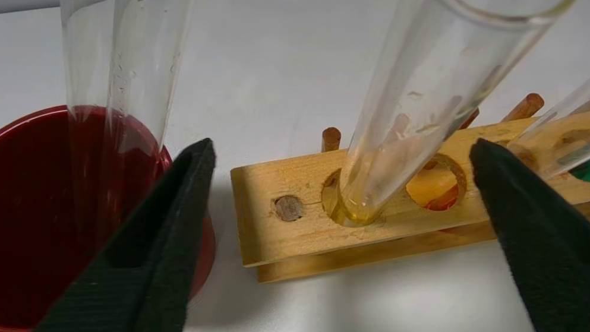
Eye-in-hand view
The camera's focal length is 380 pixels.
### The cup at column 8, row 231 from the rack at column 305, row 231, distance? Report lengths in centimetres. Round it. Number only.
12

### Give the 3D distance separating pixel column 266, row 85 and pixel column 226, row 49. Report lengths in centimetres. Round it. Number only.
4

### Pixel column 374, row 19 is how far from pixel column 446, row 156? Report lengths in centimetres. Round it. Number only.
17

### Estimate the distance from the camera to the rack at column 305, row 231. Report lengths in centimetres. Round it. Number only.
13

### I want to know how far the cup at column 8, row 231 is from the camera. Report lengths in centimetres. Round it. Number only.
15

